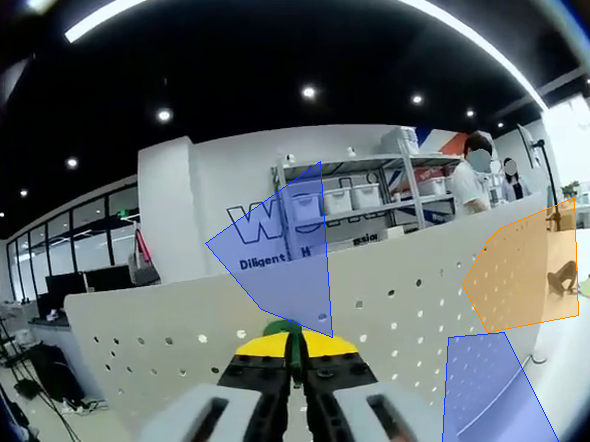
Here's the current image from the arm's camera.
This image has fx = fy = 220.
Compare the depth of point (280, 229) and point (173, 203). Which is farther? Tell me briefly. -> Probably point (280, 229).
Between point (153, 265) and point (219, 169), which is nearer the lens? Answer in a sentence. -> Point (153, 265) sits closer.
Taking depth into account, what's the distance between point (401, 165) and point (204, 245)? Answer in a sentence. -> It's about 279 centimetres.
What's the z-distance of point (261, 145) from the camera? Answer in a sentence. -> That's 269 centimetres.
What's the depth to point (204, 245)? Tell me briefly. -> 230 centimetres.
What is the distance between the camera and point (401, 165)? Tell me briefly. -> Roughly 279 centimetres from the viewpoint.
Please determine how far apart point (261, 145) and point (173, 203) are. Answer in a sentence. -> It comes to 132 centimetres.
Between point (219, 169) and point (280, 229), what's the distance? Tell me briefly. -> Best guess: 107 centimetres.
